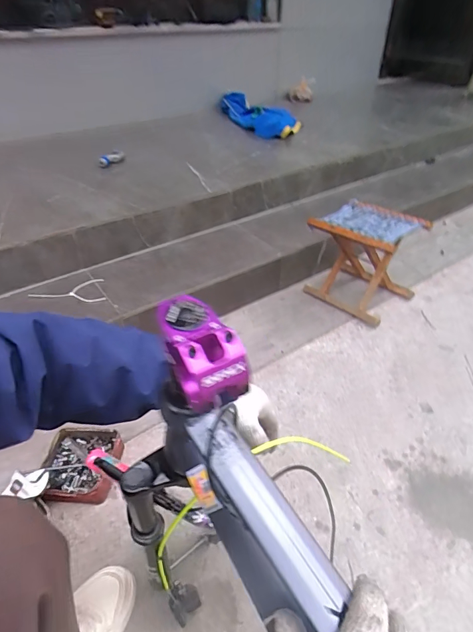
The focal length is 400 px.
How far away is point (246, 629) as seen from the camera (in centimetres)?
68.3

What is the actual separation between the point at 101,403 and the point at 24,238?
1.03 meters

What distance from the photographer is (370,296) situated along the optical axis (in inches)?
51.19

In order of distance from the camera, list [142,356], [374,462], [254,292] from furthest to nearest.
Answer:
1. [254,292]
2. [374,462]
3. [142,356]

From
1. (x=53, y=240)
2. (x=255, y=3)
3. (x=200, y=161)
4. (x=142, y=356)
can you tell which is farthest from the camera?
(x=255, y=3)

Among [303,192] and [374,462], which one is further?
[303,192]

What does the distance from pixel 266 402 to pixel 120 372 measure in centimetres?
23.5

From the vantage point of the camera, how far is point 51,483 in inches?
33.88

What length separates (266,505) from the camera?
32.1 cm

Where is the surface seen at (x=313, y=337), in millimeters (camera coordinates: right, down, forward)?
(239, 67, 1230)

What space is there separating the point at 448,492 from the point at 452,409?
24.4 cm

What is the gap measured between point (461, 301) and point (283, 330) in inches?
26.08

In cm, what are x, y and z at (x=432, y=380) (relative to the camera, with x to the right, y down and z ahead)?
(55.4, 18.3, 111.5)

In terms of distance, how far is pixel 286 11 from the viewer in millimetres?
2024

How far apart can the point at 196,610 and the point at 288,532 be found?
0.54 metres

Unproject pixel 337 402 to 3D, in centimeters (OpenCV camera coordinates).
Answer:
(27.1, 23.2, 105.7)

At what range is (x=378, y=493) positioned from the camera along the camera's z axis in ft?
2.85

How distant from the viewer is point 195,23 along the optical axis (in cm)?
198.2

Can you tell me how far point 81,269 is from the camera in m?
1.27

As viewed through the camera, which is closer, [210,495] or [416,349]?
[210,495]

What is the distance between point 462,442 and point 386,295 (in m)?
0.56

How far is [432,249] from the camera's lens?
162.6 centimetres

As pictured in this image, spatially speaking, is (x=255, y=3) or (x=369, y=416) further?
(x=255, y=3)
